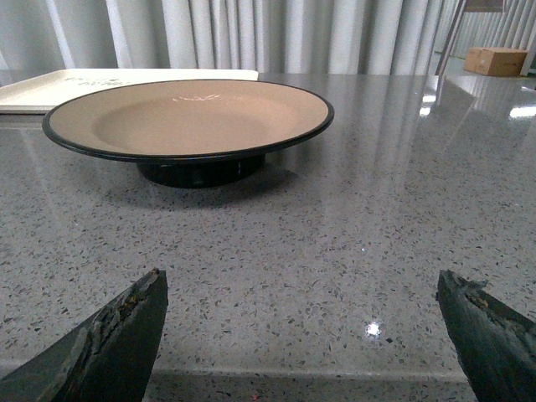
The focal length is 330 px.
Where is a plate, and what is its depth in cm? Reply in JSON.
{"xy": [188, 116], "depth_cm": 33.9}
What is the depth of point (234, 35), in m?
0.664
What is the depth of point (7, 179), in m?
0.263
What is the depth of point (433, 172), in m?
0.282
